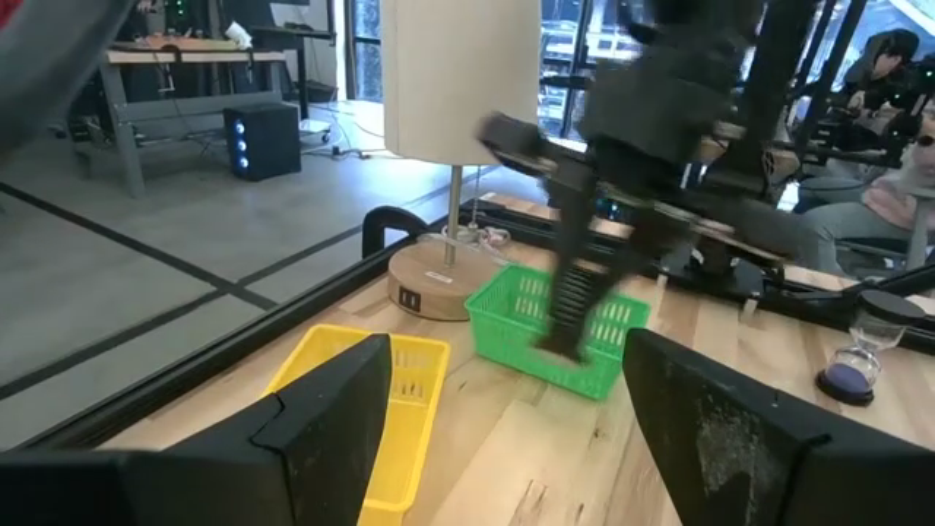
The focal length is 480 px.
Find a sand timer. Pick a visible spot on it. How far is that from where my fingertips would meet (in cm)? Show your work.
Where the fingertips would meet: pixel (514, 350), depth ≈ 11.0 cm
Sand timer: pixel (887, 313), depth ≈ 40.0 cm
Ahead = object depth − fingertip depth = 40.0 − 11.0 = 29.0 cm
Right of the fingertips ≈ 34.7 cm
Down from the fingertips ≈ 2.0 cm
Distance = √(ahead² + right² + down²) = √(29.0² + 34.7² + 2.0²) = 45.3 cm
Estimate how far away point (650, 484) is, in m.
0.34
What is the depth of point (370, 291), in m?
0.55
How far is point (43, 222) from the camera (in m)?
2.54
